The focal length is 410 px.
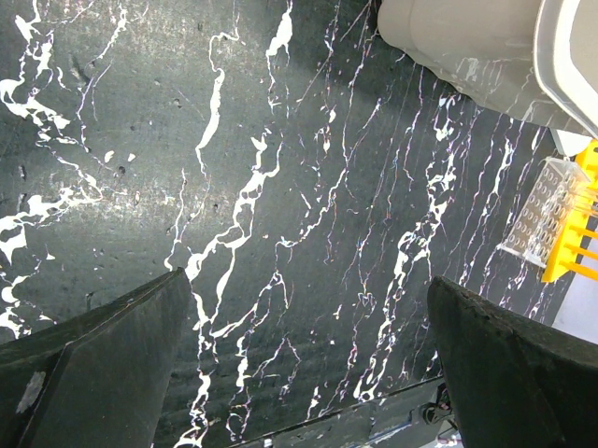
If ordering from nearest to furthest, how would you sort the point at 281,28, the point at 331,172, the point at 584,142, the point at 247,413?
the point at 281,28 < the point at 331,172 < the point at 247,413 < the point at 584,142

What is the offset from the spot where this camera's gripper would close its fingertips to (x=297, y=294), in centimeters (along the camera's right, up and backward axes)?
(-0.3, -4.1, -19.5)

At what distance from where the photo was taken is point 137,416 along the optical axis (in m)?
0.106

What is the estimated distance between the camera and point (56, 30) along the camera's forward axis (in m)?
0.192

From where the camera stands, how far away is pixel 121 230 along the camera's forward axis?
0.795 feet

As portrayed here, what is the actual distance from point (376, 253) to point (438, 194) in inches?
3.64

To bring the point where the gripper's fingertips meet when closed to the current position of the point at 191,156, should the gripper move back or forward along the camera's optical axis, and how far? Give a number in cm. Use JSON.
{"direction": "forward", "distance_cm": 10.1}

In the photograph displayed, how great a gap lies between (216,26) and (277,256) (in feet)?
0.543

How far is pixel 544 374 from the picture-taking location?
72 mm

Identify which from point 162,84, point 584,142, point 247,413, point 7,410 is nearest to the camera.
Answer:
point 7,410

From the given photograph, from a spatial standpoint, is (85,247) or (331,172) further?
(331,172)

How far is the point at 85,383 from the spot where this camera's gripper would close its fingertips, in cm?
8.2

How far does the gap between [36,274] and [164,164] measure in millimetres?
93

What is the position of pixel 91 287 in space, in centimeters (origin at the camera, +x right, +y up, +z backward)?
(-12.4, -3.8, -24.5)

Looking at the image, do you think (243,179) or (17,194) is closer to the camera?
(17,194)

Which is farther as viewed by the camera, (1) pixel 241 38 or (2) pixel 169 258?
(2) pixel 169 258

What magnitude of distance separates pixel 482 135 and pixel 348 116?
0.185 m

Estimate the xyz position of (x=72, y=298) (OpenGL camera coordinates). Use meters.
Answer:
(-0.134, -0.044, -0.241)

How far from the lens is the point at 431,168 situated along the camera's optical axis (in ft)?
1.261

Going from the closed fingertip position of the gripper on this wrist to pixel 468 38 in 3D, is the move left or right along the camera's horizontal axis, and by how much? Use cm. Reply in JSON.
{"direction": "right", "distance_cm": 9.1}

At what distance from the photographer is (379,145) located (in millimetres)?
335

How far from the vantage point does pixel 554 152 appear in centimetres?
51.5

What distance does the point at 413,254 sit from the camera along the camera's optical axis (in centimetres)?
41.8

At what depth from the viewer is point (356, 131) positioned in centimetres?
31.5

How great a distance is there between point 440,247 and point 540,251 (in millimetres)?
258

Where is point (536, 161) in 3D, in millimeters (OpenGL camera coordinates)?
(299, 79, -495)

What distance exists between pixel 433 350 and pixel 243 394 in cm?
28.2
